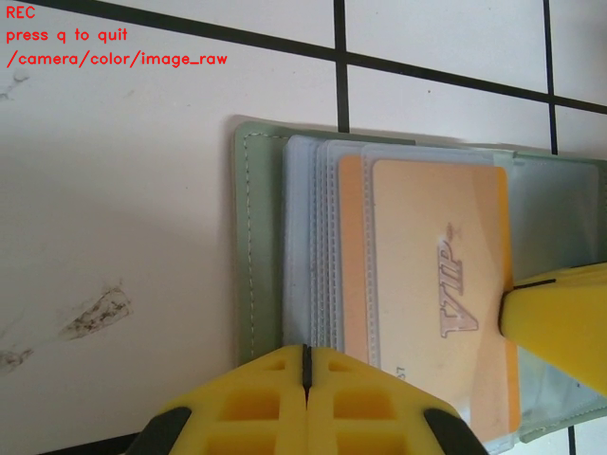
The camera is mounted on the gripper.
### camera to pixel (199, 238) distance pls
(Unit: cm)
around 9.3 centimeters

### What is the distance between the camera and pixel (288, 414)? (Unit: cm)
around 6.2 centimeters

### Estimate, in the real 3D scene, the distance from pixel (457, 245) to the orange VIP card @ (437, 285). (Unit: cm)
around 1.5 centimeters

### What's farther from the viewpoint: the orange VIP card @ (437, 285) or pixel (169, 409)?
the orange VIP card @ (437, 285)

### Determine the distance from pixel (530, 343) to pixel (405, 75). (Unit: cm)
around 9.2 centimeters

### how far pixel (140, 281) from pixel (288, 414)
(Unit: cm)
around 4.7 centimeters

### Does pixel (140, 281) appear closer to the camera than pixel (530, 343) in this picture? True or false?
true

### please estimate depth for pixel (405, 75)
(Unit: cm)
around 12.2 centimeters

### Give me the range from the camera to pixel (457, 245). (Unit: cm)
around 11.5 centimeters

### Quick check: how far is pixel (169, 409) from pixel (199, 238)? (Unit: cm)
around 4.1 centimeters

